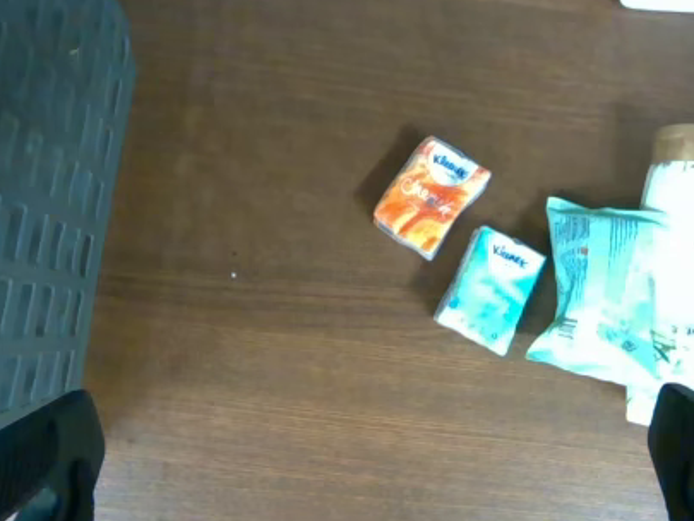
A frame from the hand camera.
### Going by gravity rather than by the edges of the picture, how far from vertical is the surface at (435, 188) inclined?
roughly 86°

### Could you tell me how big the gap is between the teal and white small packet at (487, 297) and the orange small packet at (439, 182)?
roughly 1.5 cm

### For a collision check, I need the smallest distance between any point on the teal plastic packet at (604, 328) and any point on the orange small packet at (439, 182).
roughly 4.7 cm

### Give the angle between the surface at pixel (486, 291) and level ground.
roughly 4°

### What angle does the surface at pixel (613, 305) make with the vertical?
roughly 80°

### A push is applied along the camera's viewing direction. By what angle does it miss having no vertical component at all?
roughly 82°

